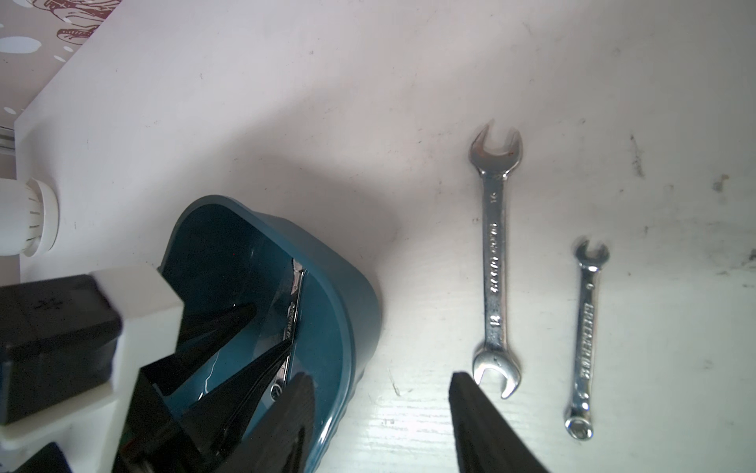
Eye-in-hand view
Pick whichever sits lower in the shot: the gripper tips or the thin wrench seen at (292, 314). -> The gripper tips are lower in the shot.
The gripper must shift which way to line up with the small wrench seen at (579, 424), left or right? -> Easy: right.
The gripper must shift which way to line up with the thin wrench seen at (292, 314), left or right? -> Easy: left.
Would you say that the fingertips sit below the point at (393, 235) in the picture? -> Yes.
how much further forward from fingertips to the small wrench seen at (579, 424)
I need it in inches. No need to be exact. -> About 1 in along the axis.
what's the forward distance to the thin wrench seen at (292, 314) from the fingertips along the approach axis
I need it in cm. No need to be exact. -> 10 cm.
